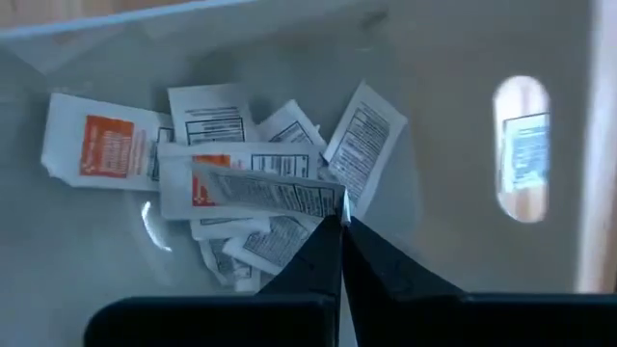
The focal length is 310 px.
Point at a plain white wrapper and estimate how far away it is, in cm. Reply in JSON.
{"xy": [210, 114], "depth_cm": 12.6}
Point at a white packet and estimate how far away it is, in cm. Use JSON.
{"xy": [103, 135], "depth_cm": 11.2}
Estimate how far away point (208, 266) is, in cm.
13.7
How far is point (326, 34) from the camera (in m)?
0.141
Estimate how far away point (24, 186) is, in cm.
10.8
